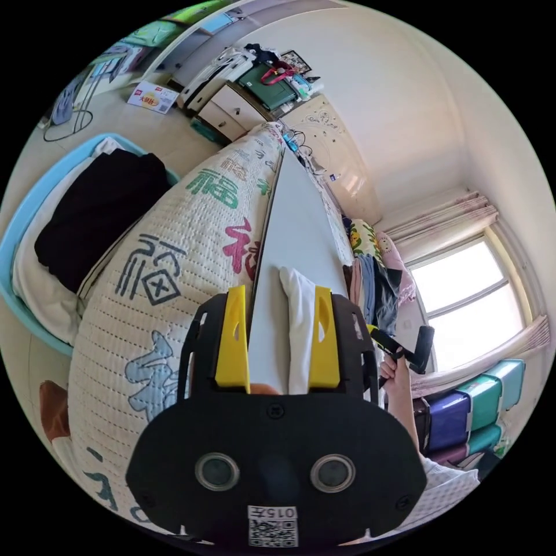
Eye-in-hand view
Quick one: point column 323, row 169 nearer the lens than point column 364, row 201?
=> Yes
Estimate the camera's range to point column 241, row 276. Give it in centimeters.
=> About 22.0 centimeters
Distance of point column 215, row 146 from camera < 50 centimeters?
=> No
